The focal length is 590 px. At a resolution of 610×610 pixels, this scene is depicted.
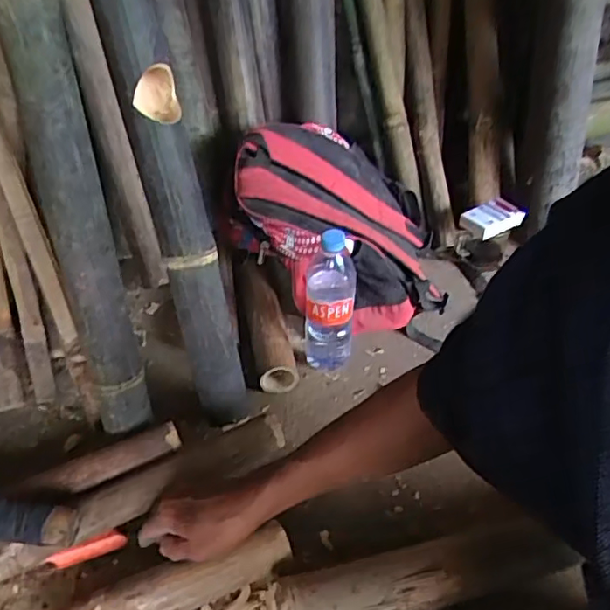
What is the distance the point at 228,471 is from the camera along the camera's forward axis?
68.3 centimetres

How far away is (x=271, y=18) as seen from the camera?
3.666 ft

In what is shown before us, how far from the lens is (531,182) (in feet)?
3.417

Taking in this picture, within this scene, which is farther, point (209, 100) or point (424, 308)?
point (209, 100)

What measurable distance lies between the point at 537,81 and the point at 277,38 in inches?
19.36

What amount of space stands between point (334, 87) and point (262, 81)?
0.585 feet

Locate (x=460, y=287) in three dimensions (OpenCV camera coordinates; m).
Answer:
(0.264, -0.029, 1.002)

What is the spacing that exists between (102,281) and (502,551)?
20.75 inches

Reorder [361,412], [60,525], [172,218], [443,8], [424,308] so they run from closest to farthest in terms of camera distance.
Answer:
[361,412] < [60,525] < [172,218] < [424,308] < [443,8]

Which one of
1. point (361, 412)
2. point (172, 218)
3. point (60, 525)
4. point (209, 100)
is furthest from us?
point (209, 100)

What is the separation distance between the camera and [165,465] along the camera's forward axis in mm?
664

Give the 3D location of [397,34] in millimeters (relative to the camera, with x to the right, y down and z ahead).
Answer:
(173, -508, 1107)

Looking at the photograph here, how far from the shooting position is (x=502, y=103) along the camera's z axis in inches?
42.79

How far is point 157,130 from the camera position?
62.4 cm

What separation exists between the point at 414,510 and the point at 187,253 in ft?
1.361

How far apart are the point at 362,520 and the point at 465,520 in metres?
0.123

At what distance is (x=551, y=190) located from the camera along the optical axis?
101.1cm

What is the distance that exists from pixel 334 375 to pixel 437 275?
29.5cm

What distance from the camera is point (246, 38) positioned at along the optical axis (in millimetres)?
1062

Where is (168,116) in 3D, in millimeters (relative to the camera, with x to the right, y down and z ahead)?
(-155, -213, 667)

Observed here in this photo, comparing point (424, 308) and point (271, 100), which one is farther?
point (271, 100)

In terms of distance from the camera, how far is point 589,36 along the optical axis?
2.832ft
